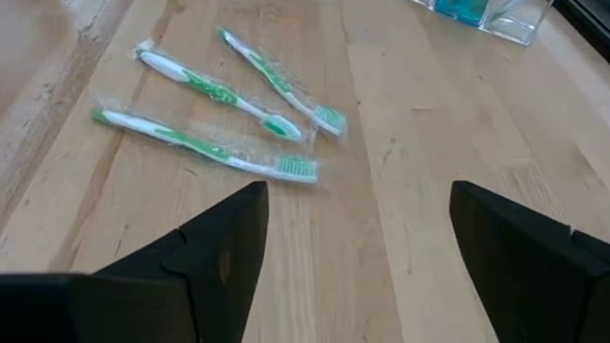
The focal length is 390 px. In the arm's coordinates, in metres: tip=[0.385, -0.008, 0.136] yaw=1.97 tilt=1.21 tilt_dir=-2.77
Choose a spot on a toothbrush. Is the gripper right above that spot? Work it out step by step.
Toothbrush: at (291, 169)
Where the gripper would land: below the image
Error right in the image ~ -0.025 m
Error up in the image ~ 0.119 m
Image right, in the arm's axes = (cos(yaw), sin(yaw)) = (cos(1.97), sin(1.97)) = (-0.389, 0.921)
Image up, in the arm's axes = (-sin(yaw), cos(yaw)) = (-0.921, -0.389)
Move = error right * image right + error up * image up = -0.025 * (-0.389, 0.921) + 0.119 * (-0.921, -0.389) = (-0.100, -0.069) m
Goal = tip + move = (0.385, -0.008) + (-0.100, -0.069) = (0.285, -0.077) m
Length of the move = sqrt((-0.100)**2 + (-0.069)**2) = 0.121 m
Lined up (within 0.02 m)? 0.121 >= 0.02, so no
